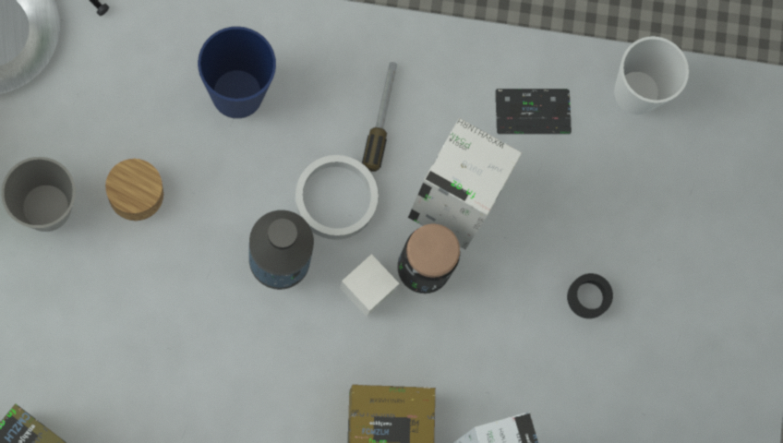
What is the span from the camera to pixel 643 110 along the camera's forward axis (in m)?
1.98

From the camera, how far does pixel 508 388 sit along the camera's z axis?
6.351 feet

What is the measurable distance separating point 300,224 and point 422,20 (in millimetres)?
322

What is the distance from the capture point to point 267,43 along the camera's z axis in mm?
1876

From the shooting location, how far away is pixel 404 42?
2.01 meters

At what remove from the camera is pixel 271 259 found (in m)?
1.83

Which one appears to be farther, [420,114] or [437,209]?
[420,114]

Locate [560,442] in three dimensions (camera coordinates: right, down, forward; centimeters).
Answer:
(18.6, 24.3, 192.8)

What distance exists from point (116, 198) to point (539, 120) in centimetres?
48.6

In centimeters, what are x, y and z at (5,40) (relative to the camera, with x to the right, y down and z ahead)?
(-43.3, -20.3, 196.7)

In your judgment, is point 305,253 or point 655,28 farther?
point 655,28

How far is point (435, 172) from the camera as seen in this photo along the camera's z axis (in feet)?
5.87

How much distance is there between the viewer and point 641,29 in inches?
109.27

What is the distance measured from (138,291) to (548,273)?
45.5 centimetres

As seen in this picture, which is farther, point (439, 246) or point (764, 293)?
point (764, 293)

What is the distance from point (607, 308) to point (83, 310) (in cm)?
57.5

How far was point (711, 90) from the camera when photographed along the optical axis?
2028 millimetres
